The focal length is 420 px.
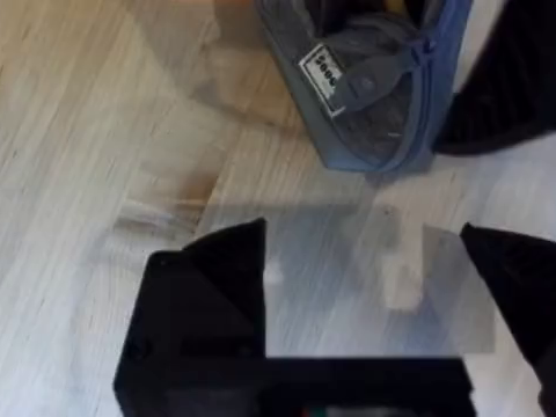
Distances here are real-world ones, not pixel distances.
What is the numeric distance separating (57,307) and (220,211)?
11.0cm

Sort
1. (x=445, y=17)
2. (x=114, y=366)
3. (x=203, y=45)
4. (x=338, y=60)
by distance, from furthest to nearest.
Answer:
(x=203, y=45), (x=114, y=366), (x=338, y=60), (x=445, y=17)

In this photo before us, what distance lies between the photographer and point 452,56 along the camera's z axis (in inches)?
7.89

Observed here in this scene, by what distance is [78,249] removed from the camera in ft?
0.811

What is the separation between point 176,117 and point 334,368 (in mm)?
195

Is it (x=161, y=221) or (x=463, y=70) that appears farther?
(x=463, y=70)

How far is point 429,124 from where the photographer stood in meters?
0.209

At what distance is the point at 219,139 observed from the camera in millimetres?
258

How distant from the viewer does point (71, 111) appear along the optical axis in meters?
0.257

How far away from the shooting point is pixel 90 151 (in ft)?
0.834

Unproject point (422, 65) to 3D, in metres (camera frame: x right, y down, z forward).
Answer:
(0.063, -0.062, 0.186)

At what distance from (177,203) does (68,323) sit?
0.094 meters

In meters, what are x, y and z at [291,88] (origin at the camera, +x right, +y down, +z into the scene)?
(0.008, -0.072, 0.255)

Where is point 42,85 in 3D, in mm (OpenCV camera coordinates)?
(-145, -76, 258)

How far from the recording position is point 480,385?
9.83 inches

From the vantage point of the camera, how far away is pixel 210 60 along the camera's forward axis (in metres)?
0.264

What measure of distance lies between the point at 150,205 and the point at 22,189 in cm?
7.7

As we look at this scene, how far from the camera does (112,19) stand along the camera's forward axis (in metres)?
0.265

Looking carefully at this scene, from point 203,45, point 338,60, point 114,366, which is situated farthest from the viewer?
point 203,45

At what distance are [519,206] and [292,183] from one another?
0.140 metres

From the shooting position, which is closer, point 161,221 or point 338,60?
point 338,60

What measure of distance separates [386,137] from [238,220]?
9.7 cm

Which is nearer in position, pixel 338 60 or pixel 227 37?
pixel 338 60
